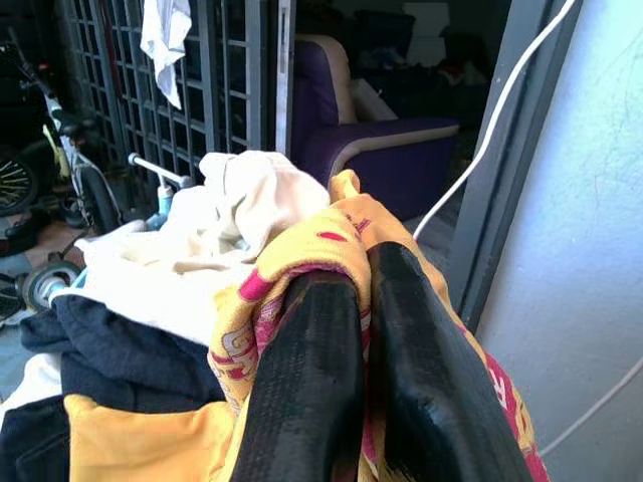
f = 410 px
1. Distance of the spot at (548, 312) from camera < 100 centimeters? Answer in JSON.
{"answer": true}
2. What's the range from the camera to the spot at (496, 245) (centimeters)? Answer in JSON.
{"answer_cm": 73.6}
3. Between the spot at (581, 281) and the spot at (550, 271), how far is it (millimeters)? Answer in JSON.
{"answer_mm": 49}
